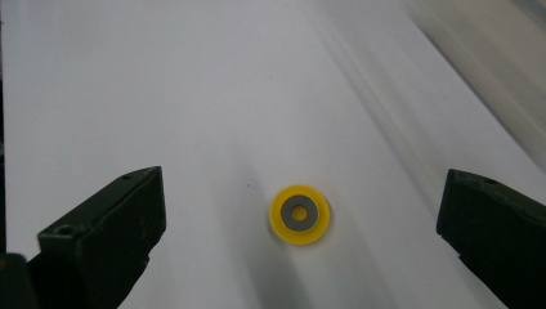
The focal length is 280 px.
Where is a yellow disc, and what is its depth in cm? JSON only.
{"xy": [304, 237], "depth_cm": 13.5}
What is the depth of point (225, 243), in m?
0.14
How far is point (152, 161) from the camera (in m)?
0.16
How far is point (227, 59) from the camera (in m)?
0.19
